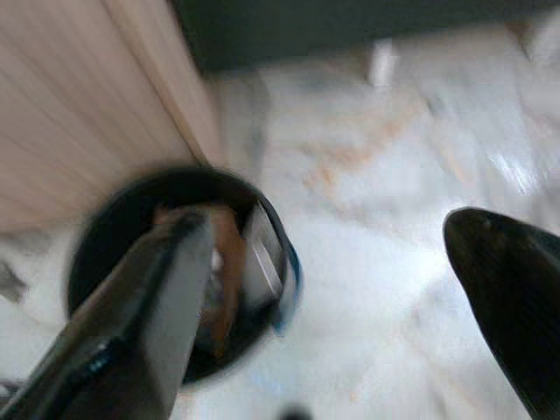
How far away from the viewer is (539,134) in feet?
2.571

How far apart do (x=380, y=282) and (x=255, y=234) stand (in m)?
0.351

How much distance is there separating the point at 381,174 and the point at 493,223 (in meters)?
0.712

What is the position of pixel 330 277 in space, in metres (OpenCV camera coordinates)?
(0.100, 0.143, 0.697)

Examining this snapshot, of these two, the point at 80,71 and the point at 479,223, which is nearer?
the point at 479,223

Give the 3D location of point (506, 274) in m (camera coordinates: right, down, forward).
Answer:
(0.047, 0.014, 0.073)

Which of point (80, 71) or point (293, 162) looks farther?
point (293, 162)

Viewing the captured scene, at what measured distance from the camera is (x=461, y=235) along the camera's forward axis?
90 millimetres

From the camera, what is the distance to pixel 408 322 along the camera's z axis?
0.665 metres

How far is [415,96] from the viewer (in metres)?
0.826

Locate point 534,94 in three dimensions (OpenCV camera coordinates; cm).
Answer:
(58.8, -25.3, 81.6)

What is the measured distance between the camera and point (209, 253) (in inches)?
3.78

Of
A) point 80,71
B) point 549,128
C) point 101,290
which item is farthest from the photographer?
point 549,128

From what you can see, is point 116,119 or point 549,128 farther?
point 549,128

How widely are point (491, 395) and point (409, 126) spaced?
54.9 centimetres

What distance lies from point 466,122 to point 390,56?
239 mm

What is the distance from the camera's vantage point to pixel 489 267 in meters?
0.079

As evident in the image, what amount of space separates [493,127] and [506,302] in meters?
0.861

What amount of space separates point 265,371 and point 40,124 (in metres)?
0.536

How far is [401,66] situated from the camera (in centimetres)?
84.9

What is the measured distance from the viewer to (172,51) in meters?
0.497

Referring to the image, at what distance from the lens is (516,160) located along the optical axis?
762 mm

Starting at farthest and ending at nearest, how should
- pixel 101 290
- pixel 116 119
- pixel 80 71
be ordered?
pixel 116 119
pixel 80 71
pixel 101 290
